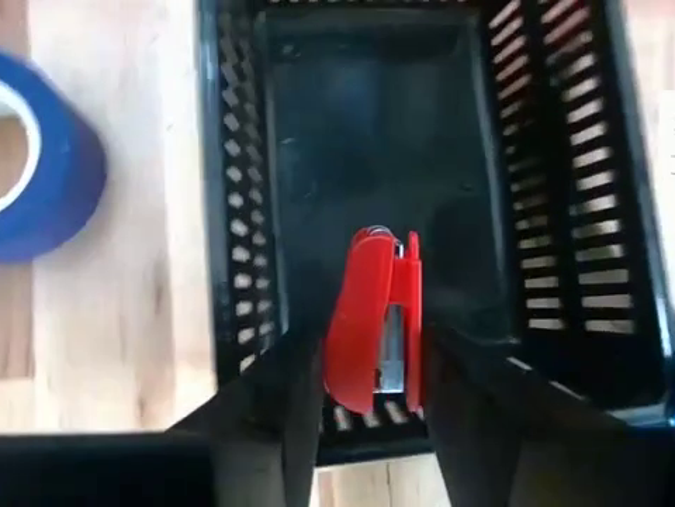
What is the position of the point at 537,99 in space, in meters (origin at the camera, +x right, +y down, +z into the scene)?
(0.065, -0.050, 0.148)

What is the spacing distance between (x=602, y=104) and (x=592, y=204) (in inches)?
1.08

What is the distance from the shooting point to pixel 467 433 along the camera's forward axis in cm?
7.5

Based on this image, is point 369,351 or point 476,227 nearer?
point 369,351

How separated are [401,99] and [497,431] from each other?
0.127 meters

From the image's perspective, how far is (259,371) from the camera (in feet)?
0.248

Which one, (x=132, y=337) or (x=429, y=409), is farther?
(x=132, y=337)

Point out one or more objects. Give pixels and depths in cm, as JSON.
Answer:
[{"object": "black basket", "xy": [575, 211], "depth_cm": 13.5}, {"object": "red stapler", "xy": [373, 335], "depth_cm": 9.9}]

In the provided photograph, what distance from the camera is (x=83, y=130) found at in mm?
138

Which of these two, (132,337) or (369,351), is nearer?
(369,351)

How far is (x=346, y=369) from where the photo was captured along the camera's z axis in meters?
0.099

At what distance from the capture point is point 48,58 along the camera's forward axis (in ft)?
0.505

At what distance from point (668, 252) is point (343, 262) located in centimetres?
10.0

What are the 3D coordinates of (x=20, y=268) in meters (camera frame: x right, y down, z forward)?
(-0.103, 0.005, 0.145)

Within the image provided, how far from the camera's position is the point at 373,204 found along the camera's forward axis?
0.158 metres

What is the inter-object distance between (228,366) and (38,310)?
0.283 ft

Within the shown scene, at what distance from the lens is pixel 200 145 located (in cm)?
15.6

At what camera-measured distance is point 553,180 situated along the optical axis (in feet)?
0.469
